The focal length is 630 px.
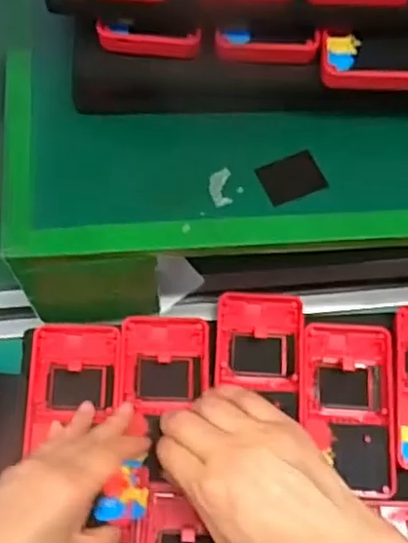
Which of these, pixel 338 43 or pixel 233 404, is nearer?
pixel 233 404

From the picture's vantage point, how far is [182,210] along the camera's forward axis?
0.418 metres

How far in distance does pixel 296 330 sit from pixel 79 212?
17.3 centimetres

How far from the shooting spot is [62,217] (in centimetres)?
40.9

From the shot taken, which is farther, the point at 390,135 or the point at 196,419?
the point at 390,135

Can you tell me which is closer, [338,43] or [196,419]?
[196,419]

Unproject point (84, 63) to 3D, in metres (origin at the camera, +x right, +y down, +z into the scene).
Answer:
(-0.076, -0.126, 0.428)

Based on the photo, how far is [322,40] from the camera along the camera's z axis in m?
0.411

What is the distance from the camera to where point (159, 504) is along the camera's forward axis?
0.405 metres

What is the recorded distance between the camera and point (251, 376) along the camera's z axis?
0.447 meters

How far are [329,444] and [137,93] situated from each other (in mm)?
267

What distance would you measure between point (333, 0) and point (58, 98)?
184 millimetres

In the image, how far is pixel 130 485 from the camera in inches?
14.36

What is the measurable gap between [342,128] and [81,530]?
1.019 ft

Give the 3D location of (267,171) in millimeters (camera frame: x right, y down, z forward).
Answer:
(40, -60, 423)

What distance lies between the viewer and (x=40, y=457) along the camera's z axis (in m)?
0.347

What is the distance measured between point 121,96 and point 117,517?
272 millimetres

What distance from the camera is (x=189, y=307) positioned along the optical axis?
488mm

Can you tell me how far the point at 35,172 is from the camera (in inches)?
16.59

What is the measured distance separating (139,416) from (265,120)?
22.0 cm

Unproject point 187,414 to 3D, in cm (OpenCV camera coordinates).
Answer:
(-1.0, 8.7, 36.9)
